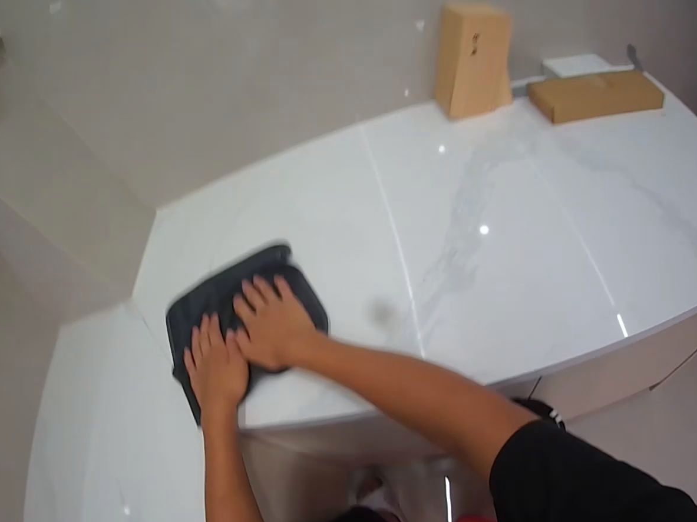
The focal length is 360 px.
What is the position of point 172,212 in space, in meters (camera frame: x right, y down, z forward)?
(-0.427, -0.127, 0.814)

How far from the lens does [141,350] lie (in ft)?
1.876

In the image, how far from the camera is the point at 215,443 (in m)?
0.375

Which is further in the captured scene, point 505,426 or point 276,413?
point 276,413

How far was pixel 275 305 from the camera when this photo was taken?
0.514 metres

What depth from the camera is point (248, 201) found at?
729 mm

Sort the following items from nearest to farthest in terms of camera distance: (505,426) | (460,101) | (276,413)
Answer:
(505,426) < (276,413) < (460,101)

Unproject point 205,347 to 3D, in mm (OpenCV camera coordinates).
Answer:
(-214, 130, 508)

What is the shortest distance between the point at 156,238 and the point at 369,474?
92.3 centimetres

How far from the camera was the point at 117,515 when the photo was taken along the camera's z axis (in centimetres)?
37.9

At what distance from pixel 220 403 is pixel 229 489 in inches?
4.46

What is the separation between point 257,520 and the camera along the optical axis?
1.056ft

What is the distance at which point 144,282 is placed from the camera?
0.684 m

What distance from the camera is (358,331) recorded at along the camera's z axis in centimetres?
46.8

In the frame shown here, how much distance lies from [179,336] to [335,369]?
323 mm

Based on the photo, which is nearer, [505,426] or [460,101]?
[505,426]

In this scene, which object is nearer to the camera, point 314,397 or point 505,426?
point 505,426

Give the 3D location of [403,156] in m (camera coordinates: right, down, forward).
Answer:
(0.105, -0.193, 0.651)

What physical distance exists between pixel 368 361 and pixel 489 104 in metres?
0.562

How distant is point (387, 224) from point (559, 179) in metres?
0.300

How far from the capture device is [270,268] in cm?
57.8

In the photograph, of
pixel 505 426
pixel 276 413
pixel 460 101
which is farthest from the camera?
pixel 460 101

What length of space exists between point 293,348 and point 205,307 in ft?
0.752
